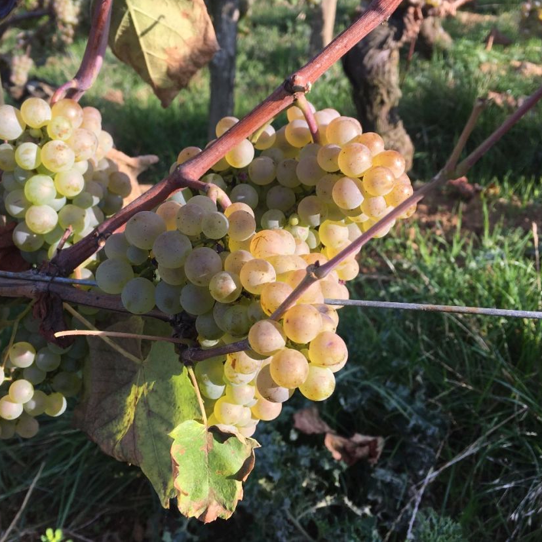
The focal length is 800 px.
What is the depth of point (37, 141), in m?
0.36
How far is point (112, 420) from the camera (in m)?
0.34
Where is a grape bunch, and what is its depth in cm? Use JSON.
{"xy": [260, 258], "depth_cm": 28.1}
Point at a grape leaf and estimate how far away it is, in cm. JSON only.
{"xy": [136, 401], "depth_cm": 33.5}
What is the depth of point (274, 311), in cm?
26.8
